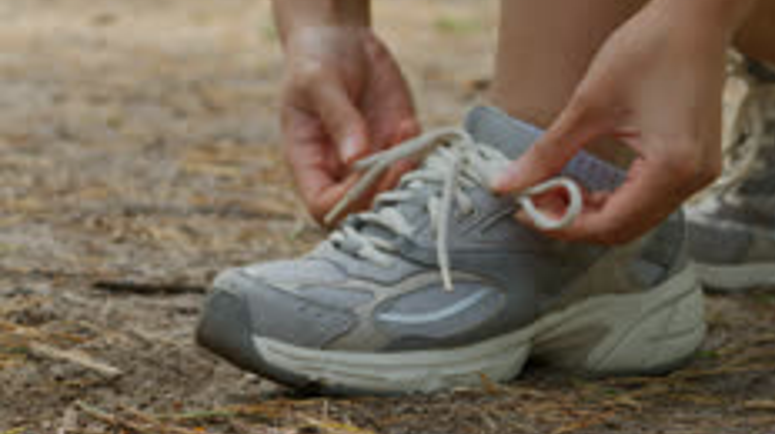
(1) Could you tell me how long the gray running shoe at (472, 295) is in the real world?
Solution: 0.8 feet end to end.
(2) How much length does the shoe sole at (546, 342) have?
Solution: My estimate is 0.9 feet.
